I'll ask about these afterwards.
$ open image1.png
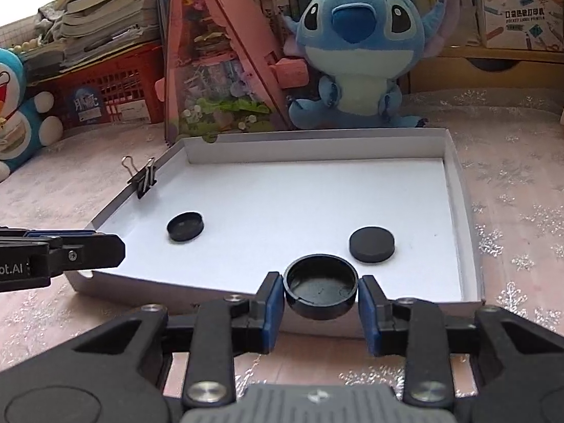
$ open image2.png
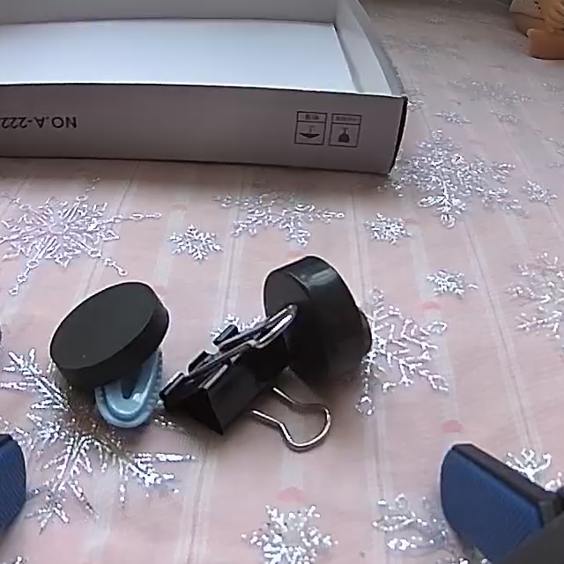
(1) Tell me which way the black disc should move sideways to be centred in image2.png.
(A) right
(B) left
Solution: A
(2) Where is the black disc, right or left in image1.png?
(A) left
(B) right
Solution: B
